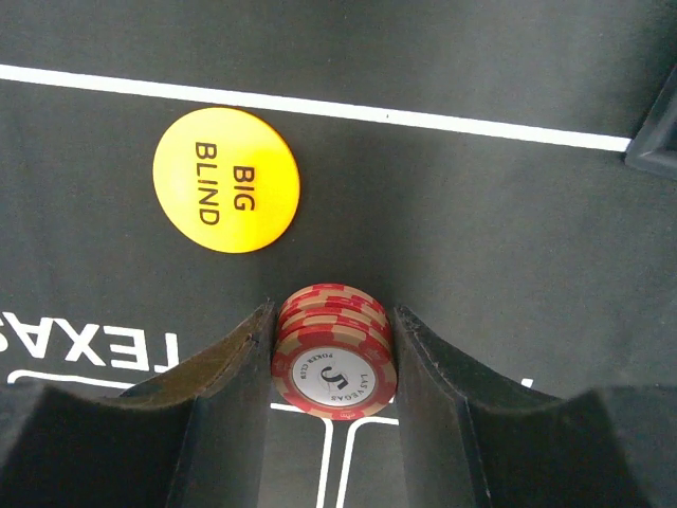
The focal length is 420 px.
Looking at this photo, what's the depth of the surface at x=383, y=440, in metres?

approximately 0.188m

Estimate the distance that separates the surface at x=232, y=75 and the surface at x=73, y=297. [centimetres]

approximately 11.0cm

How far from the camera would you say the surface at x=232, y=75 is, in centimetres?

approximately 12.6cm

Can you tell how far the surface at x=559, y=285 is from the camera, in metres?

approximately 0.148m

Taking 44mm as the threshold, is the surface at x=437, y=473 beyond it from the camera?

yes

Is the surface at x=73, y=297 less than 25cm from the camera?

yes

